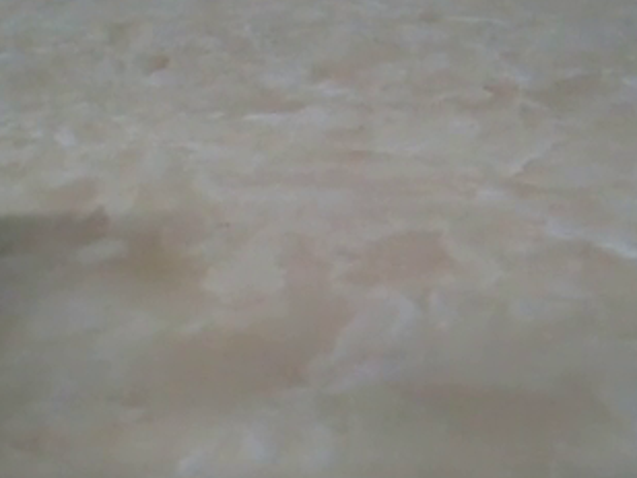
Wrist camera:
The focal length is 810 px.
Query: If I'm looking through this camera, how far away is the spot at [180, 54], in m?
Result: 0.389 metres
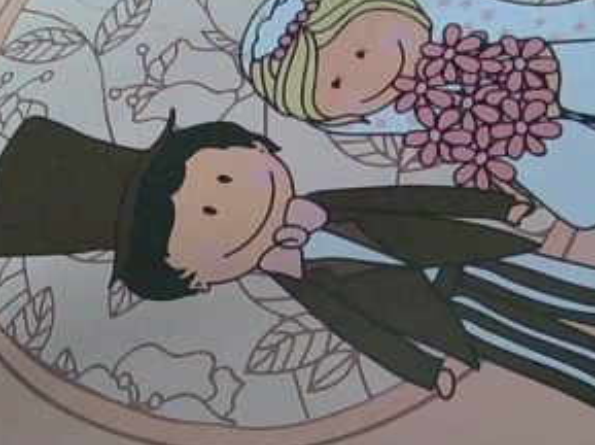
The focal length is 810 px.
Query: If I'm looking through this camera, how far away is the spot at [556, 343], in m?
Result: 0.112 metres
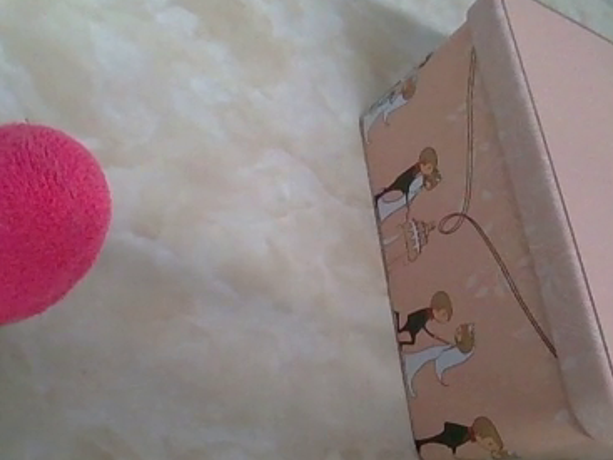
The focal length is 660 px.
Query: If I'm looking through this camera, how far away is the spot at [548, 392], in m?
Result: 0.212 metres
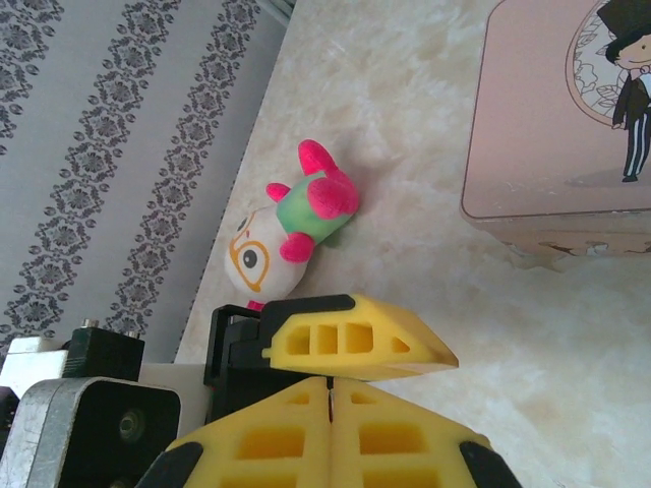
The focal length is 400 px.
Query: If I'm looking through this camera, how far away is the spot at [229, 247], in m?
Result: 0.484 metres
